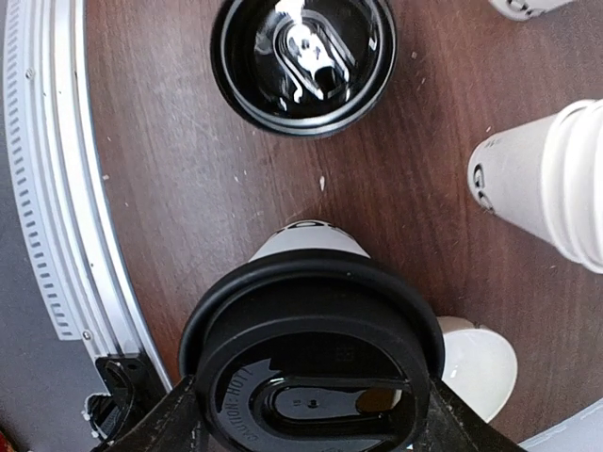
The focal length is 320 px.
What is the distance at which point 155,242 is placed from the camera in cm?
24.4

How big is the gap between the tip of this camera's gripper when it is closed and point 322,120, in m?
0.11

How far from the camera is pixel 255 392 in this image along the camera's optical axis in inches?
3.12

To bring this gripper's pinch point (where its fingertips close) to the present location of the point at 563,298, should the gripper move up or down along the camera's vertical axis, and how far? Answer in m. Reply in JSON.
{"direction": "down", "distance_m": 0.022}

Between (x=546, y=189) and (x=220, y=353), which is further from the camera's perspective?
(x=546, y=189)

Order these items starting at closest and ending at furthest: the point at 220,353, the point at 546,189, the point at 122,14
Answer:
1. the point at 220,353
2. the point at 546,189
3. the point at 122,14

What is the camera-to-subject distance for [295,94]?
0.14 meters

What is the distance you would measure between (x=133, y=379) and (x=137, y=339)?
0.05 metres

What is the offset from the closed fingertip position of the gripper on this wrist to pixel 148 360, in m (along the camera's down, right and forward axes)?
(0.078, -0.155, 0.173)

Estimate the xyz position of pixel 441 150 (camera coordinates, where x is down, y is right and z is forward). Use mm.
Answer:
(-57, 104, 227)

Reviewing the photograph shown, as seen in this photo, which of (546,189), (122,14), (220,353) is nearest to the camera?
(220,353)

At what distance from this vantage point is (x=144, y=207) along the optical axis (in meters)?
0.24

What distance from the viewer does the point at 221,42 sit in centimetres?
13.3

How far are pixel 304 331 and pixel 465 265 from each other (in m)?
0.21

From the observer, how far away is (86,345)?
263 mm

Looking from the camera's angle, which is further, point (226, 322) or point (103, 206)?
point (103, 206)

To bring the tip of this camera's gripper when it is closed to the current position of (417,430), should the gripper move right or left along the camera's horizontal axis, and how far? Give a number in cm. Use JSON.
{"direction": "right", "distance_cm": 3.2}

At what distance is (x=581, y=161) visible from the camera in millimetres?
98

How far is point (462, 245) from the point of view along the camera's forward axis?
239mm

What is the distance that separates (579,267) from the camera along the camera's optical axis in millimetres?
240

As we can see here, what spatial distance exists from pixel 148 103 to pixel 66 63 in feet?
0.37

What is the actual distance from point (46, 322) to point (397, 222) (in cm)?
37.5

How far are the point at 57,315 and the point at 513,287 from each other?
0.46m

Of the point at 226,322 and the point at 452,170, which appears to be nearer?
the point at 226,322

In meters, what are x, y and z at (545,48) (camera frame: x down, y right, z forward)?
(-0.161, 0.220, 0.205)

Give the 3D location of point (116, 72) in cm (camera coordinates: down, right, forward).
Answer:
(-13.0, -16.3, 22.0)

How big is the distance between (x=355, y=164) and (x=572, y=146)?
15.1 centimetres
